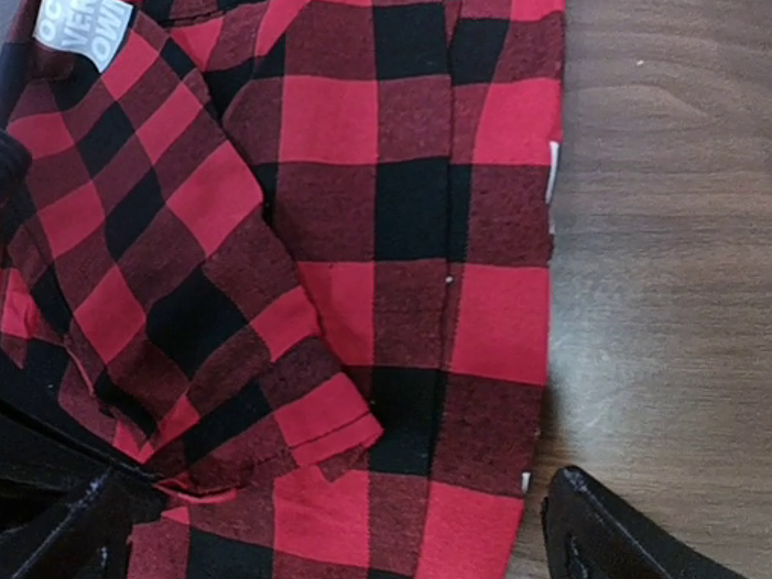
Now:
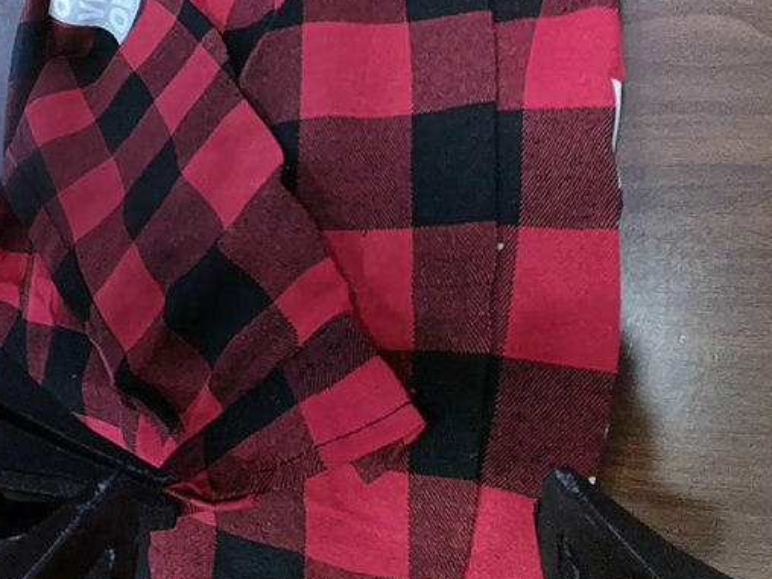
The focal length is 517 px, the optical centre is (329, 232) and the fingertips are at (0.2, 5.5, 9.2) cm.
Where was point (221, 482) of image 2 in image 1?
[202, 479]
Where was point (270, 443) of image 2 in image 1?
[247, 445]
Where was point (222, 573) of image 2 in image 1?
[196, 568]
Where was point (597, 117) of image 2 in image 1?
[535, 174]
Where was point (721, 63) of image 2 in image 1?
[646, 128]
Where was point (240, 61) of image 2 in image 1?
[222, 103]
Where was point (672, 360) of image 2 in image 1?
[593, 377]
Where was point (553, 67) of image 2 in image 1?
[501, 128]
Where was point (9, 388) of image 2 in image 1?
[16, 389]
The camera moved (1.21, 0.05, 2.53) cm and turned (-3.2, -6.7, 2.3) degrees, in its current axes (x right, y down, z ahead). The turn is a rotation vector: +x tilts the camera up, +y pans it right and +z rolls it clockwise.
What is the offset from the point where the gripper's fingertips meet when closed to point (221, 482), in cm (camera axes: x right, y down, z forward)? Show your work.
Match in image 1: (202, 479)
Lens distortion: noticeable, but triangulation still works here
Without the rotation = (202, 479) rotated by (3.2, 6.7, -2.3) degrees = (276, 443)
Disparity in x = 276 - 221 = 55 px
Pixels from centre = 276 - 329 = -53 px
Depth = (focal length * move right - pixels from centre * move ahead) / disparity = (517 * 1.21 - (-53) * 2.53) / 55 = (625.57 - (-134.09)) / 55 = 759.66 / 55 = 13.8 cm
Right of the camera ~ -3.2 cm
Down from the camera ~ 7.4 cm
Offset = (right, down, depth) - fingertips = (-3.2, 7.4, 13.8) - (0.2, 5.5, 9.2) = (-3.4, 1.9, 4.6) cm
Between the fingers? no
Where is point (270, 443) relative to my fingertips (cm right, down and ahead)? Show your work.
Match in image 1: (247, 445)
Lens distortion: noticeable, but triangulation still works here
Without the rotation = (247, 445) rotated by (3.2, 6.7, -2.3) degrees = (317, 412)
Disparity in x = 317 - 270 = 47 px
Pixels from centre = 317 - 329 = -12 px
Depth = (focal length * move right - pixels from centre * move ahead) / disparity = (517 * 1.21 - (-12) * 2.53) / 47 = (625.57 - (-30.36)) / 47 = 655.93 / 47 = 14.0 cm
Right of the camera ~ -1.7 cm
Down from the camera ~ 6.1 cm
Offset = (right, down, depth) - fingertips = (-1.7, 6.1, 14.0) - (0.2, 5.5, 9.2) = (-1.9, 0.6, 4.8) cm
Between the fingers? no
